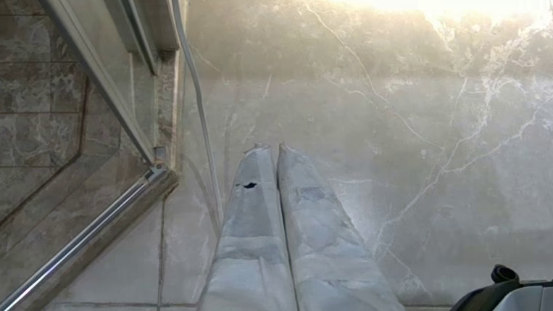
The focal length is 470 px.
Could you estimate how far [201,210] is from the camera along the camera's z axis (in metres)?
0.58

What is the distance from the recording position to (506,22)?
718 mm

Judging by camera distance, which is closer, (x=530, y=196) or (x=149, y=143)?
(x=149, y=143)

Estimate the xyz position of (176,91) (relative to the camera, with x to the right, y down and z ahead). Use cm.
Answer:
(-13.2, -8.1, 60.1)

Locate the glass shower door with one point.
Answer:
[87, 25]

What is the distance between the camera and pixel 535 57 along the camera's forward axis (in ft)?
2.31

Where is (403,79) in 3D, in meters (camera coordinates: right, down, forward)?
(0.168, -0.103, 0.672)

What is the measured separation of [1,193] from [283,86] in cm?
38.6

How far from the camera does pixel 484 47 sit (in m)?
0.70

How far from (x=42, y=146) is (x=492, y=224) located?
0.57 m

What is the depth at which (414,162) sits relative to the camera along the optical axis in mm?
633

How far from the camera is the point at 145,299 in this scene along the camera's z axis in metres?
0.53

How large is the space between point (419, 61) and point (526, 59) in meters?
0.15

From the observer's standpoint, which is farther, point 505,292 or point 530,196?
point 530,196

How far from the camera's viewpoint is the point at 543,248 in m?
0.61

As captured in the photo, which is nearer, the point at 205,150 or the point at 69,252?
the point at 69,252

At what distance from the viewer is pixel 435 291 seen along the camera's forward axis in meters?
0.58

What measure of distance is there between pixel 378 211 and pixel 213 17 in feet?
1.15
